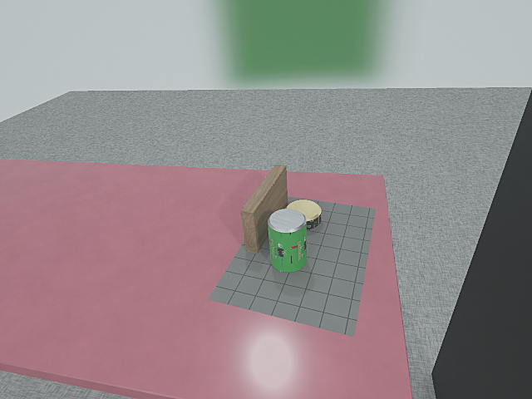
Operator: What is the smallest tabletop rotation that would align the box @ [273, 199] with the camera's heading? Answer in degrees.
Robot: 24
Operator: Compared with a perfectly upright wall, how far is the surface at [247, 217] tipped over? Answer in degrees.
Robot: 0
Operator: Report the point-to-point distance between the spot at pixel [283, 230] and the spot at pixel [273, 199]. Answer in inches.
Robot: 6.4
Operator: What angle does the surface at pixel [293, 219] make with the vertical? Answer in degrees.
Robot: 90
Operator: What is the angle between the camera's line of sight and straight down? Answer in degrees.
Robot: 57
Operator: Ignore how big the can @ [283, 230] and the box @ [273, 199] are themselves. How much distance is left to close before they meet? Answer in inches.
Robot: 1.3
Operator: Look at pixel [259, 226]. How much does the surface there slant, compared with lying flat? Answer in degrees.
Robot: 90
